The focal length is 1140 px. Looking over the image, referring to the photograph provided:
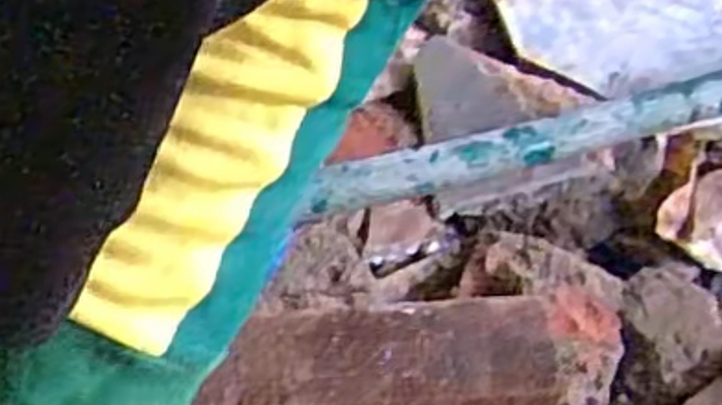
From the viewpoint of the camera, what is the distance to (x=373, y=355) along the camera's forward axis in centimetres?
42.0

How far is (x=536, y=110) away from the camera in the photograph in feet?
1.71

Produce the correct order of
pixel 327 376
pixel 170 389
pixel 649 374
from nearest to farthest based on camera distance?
pixel 170 389
pixel 327 376
pixel 649 374

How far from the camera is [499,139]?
0.47 metres

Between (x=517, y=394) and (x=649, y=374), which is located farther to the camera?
(x=649, y=374)

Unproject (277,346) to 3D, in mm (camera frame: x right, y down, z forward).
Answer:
(-31, 54, 430)

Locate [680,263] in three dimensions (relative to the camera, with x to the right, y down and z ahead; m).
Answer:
(0.138, 0.026, 0.503)

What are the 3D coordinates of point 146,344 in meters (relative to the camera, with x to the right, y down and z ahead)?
(-0.062, 0.042, 0.329)

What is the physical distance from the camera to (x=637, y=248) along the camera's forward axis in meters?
0.50

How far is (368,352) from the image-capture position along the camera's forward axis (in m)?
0.42

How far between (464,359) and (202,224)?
139mm

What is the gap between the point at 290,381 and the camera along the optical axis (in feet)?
1.36

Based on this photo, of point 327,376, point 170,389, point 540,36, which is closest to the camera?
point 170,389

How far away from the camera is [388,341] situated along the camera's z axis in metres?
0.42

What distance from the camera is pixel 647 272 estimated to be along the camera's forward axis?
496 millimetres

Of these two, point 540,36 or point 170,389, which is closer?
point 170,389

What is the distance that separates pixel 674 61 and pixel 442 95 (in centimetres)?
11.8

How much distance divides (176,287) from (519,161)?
19.1cm

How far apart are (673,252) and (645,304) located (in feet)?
0.11

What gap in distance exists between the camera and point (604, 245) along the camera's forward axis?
20.03 inches

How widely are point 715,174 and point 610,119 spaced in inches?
3.94

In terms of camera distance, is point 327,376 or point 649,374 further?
point 649,374
